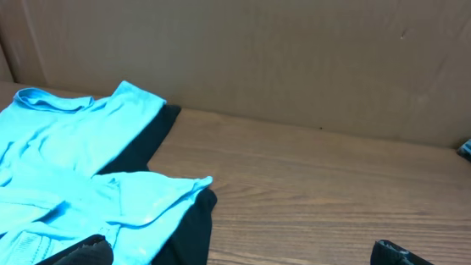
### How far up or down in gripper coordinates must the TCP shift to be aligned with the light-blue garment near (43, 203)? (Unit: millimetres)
It's 99 millimetres down.

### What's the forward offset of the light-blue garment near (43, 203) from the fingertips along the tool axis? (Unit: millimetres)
About 159 millimetres.

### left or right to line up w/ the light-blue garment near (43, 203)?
I'd say left.

